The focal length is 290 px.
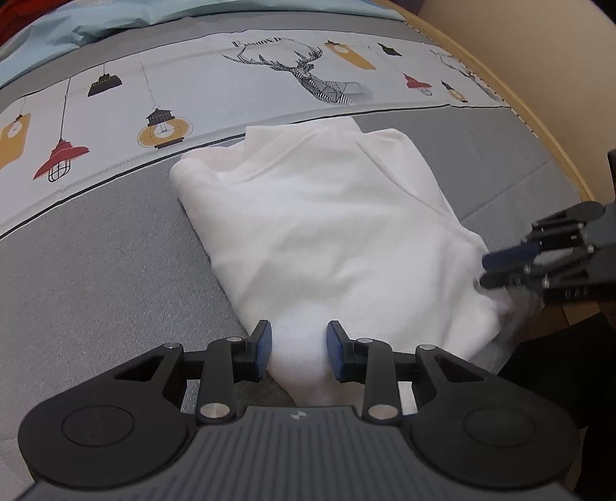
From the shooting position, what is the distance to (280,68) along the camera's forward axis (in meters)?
0.382

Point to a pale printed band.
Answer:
(230,89)

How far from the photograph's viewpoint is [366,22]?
628 millimetres

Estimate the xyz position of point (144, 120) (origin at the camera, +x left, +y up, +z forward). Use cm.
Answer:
(19.0, 16.5, 28.2)

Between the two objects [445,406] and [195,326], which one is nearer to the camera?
[445,406]

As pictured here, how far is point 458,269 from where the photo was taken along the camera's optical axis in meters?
0.211

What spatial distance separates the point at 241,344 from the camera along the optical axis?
0.104 metres

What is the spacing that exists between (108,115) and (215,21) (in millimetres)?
378

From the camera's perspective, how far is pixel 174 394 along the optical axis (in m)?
0.075

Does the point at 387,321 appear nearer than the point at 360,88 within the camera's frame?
Yes

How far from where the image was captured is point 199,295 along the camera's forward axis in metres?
0.213

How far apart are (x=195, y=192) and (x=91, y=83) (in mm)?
364

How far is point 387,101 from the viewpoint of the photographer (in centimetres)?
40.1

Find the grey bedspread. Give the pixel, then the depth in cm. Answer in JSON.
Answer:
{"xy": [96, 269], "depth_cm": 19.9}

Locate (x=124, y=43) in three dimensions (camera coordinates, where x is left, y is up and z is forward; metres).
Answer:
(0.351, 0.423, 0.367)

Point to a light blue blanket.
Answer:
(115, 15)

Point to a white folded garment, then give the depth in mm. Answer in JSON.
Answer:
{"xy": [327, 231], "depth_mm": 196}

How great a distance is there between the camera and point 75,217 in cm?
21.3

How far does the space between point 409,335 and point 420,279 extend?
43 millimetres

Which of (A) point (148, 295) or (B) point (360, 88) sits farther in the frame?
(B) point (360, 88)

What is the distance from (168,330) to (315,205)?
14.3 centimetres
